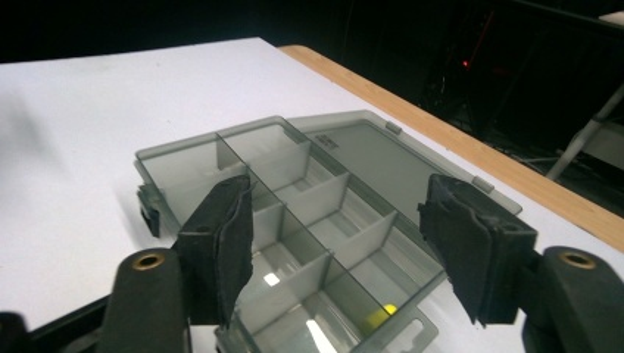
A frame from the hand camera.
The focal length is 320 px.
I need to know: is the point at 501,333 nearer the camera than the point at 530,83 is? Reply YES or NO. YES.
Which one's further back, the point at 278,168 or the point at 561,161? point at 561,161
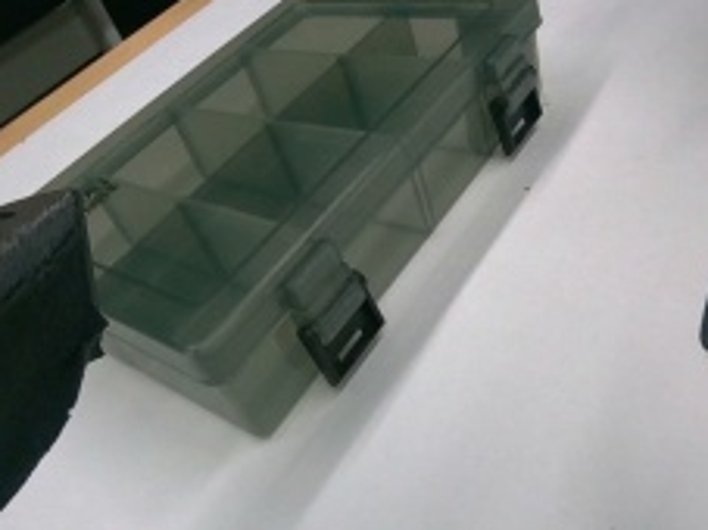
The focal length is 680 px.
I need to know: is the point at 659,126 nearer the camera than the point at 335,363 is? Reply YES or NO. NO.
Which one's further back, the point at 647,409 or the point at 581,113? point at 581,113
